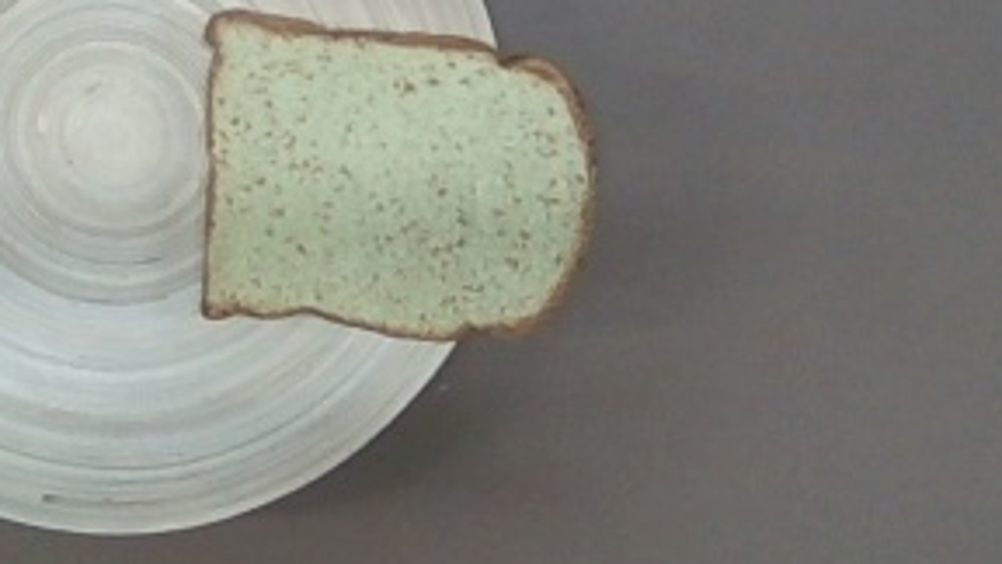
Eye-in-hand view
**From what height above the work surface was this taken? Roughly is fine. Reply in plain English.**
The camera is 52 cm above the work surface.

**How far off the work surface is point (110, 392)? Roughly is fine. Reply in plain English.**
Measured up from the work surface, point (110, 392) is at 2 cm.

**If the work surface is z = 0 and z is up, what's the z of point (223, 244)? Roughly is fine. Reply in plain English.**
Measured up from the work surface, point (223, 244) is at 3 cm.

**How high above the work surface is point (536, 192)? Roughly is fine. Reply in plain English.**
Relative to the work surface, the height of point (536, 192) is 7 cm.

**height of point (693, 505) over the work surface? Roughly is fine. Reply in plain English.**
Measured up from the work surface, point (693, 505) is at 0 cm.

